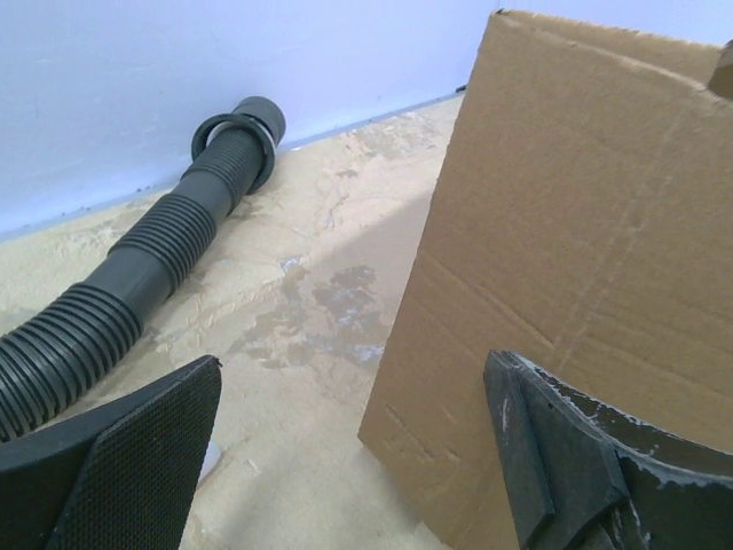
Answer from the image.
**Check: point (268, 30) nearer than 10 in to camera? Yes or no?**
No.

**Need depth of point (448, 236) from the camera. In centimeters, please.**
Roughly 15.5 cm.

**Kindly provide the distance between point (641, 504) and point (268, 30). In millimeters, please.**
Roughly 513 mm.

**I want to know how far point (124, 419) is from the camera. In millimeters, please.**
Roughly 93 mm.

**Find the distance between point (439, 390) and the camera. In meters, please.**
Roughly 0.173 m.

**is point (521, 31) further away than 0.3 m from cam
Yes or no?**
No.

